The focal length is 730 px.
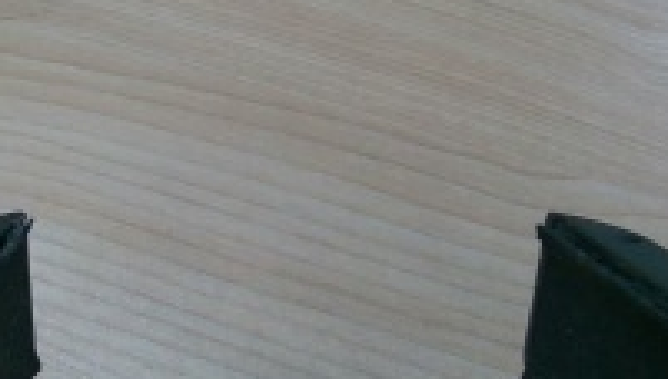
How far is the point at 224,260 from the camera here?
0.16m

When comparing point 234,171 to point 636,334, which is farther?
point 234,171

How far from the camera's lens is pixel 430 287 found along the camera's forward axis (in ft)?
0.55

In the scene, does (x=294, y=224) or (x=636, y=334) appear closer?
(x=636, y=334)

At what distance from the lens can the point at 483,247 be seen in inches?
6.85

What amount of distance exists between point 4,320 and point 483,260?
0.376ft

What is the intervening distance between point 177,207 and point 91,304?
32 mm

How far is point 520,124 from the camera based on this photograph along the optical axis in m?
0.20

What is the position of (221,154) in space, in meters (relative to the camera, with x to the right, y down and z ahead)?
(-0.029, -0.009, 0.183)

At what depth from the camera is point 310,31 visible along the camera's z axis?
21.3 cm

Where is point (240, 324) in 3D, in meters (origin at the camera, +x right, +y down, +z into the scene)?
(-0.020, 0.029, 0.155)

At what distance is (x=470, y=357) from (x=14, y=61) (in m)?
0.14

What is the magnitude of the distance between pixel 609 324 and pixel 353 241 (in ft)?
0.30

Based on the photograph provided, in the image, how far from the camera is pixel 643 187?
18.9 cm

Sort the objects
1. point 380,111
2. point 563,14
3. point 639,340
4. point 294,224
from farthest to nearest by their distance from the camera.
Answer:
point 563,14 → point 380,111 → point 294,224 → point 639,340

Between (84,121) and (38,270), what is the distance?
46 mm

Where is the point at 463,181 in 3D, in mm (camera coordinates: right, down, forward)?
(31, -2, 185)

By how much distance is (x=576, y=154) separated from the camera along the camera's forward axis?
0.19 metres

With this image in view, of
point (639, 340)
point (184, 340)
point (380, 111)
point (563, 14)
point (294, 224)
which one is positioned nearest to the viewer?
point (639, 340)

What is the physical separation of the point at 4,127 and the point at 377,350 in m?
0.11

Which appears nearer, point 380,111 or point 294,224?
point 294,224

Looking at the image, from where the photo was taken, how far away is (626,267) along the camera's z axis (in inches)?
3.33

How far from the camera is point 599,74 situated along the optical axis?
21.2 centimetres
